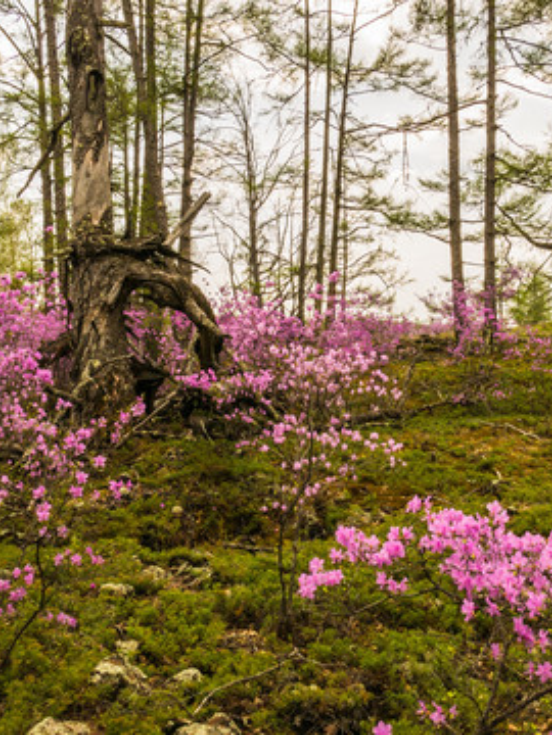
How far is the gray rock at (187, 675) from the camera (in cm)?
318.2
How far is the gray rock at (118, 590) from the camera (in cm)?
402.0
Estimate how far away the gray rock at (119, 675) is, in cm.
311.7
